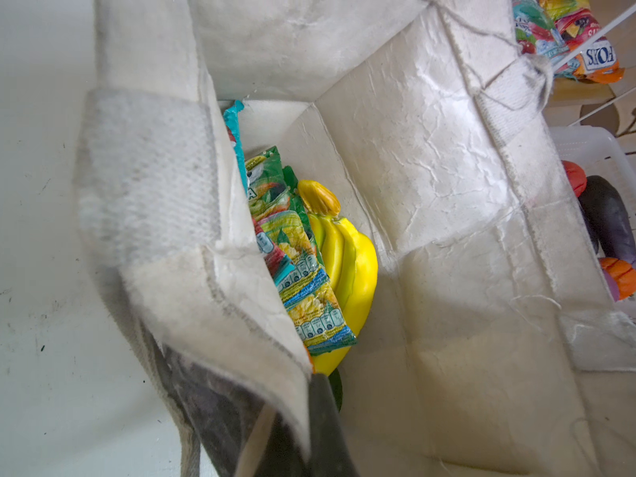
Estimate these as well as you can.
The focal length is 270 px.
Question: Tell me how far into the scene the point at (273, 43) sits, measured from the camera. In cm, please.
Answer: The point at (273, 43) sits about 13.6 cm away.

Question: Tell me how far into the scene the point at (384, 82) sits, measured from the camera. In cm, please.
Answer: The point at (384, 82) sits about 18.8 cm away.

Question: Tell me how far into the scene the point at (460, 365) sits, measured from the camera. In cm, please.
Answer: The point at (460, 365) sits about 21.5 cm away.

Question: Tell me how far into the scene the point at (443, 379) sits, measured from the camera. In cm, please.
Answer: The point at (443, 379) sits about 22.5 cm away.

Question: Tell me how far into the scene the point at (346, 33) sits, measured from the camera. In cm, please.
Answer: The point at (346, 33) sits about 14.6 cm away.

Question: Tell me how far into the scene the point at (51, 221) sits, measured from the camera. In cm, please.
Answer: The point at (51, 221) sits about 26.0 cm away.

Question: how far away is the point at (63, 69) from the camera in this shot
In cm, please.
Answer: The depth is 30.8 cm.

